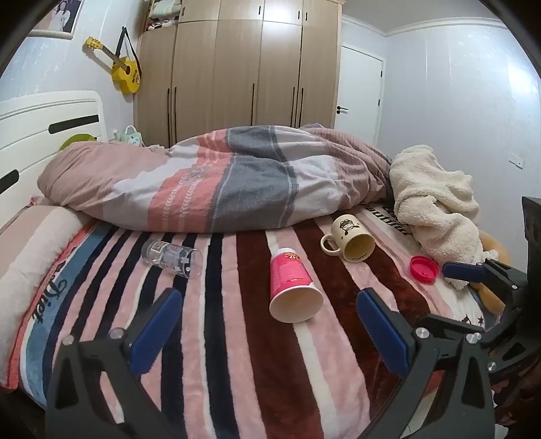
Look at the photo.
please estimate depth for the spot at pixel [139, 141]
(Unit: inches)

about 59.4 inches

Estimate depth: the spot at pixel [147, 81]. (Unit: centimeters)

about 139.5 centimeters

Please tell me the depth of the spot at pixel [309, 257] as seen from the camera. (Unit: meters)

about 0.449 meters

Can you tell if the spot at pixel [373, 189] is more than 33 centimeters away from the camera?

yes

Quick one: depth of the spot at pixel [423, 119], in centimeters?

about 164.3 centimeters

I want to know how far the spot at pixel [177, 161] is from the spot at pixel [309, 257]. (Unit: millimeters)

about 682 millimeters

